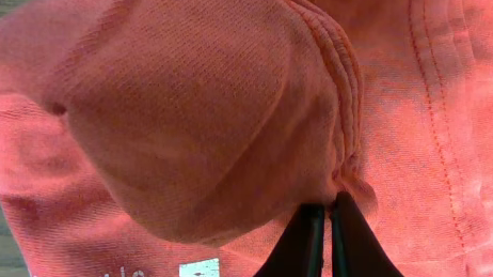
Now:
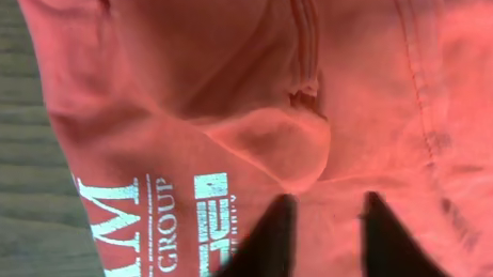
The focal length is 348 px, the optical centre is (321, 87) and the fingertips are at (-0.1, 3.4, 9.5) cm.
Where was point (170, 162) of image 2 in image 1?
[151, 249]
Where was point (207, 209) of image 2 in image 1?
out of view
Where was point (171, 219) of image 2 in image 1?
out of view
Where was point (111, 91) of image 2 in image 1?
[81, 167]
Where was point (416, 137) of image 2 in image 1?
[445, 223]
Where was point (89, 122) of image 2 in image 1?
[51, 204]
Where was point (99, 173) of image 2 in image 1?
[61, 270]
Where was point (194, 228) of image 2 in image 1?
out of view
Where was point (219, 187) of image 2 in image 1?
out of view
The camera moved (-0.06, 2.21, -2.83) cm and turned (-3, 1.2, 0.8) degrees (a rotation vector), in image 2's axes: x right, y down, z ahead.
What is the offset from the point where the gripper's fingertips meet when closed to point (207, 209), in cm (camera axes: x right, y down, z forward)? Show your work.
Match in image 1: out of view, so can't triangulate
Estimated depth: about 15.1 cm
Right of the camera = (x - centre x) * depth / focal length = (207 - 321) * 15.1 / 348 = -4.9 cm
Down from the camera = (y - centre y) * depth / focal length = (209 - 87) * 15.1 / 348 = 5.3 cm
Offset = (right, down, depth) - fingertips = (-4.9, 5.3, 15.1) - (-0.1, 3.4, 9.5) = (-4.8, 1.9, 5.6) cm
Between the fingers? no
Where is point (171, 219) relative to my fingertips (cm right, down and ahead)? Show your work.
Match in image 1: out of view, so can't triangulate
Estimated depth: about 14.5 cm
Right of the camera = (x - centre x) * depth / focal length = (171 - 321) * 14.5 / 348 = -6.2 cm
Down from the camera = (y - centre y) * depth / focal length = (219 - 87) * 14.5 / 348 = 5.5 cm
Offset = (right, down, depth) - fingertips = (-6.2, 5.5, 14.5) - (-0.1, 3.4, 9.5) = (-6.1, 2.1, 5.0) cm
Between the fingers? no
